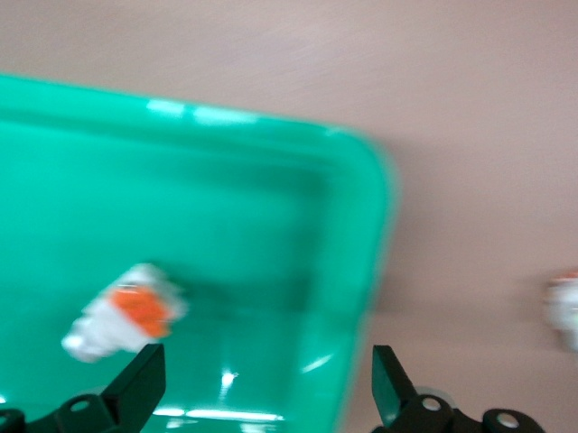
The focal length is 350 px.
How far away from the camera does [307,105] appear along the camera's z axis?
0.193 m

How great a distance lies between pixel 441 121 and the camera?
19.8 cm

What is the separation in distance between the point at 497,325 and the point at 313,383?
0.442 ft

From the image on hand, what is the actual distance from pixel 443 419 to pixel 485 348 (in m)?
0.185

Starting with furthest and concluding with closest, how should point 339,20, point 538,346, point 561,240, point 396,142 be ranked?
point 538,346, point 561,240, point 396,142, point 339,20

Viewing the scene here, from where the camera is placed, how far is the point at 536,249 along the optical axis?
226 mm

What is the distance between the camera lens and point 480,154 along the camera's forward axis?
0.204 meters

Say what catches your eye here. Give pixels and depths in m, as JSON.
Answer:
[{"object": "orange-faced switch", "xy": [128, 313], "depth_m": 0.203}]

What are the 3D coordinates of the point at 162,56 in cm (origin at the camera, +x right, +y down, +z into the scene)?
(-6.8, -8.6, 18.2)

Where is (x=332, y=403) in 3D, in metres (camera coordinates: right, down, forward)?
(0.028, 0.123, 0.234)

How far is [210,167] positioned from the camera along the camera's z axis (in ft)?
0.667

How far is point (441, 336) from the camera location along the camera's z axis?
0.245 metres

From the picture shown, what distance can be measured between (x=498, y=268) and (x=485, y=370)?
0.277 ft

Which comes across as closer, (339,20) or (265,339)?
(339,20)

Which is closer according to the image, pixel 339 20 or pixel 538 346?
pixel 339 20

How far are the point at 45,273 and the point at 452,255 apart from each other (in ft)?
0.859

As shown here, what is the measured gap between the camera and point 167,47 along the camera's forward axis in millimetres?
181

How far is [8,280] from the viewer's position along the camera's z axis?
0.729 feet
